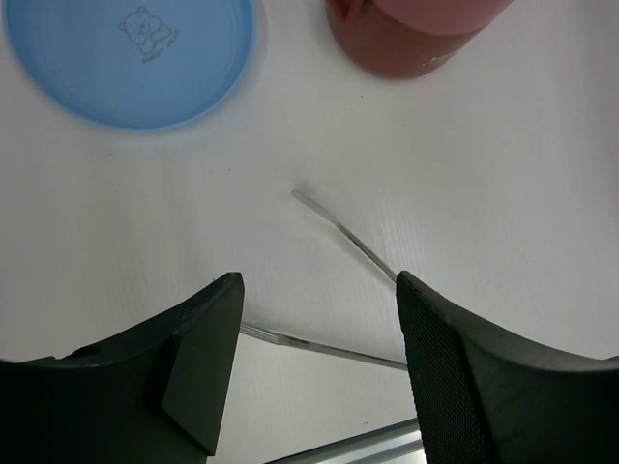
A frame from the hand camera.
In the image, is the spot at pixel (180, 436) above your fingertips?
no
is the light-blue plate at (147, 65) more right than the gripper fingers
no
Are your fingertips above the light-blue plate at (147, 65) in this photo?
no
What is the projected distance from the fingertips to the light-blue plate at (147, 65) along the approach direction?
approx. 0.247 metres
